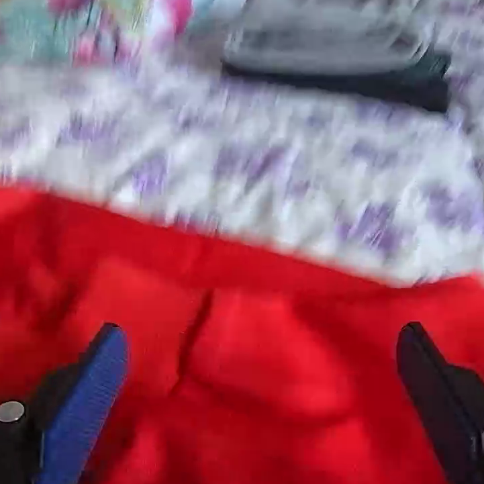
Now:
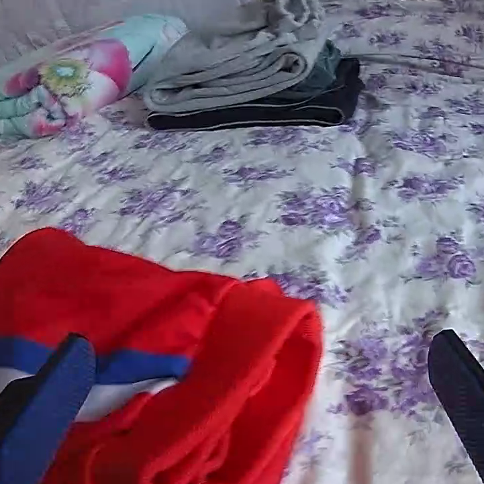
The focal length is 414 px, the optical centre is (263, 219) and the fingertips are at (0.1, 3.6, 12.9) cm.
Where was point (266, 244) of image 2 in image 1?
[426, 243]
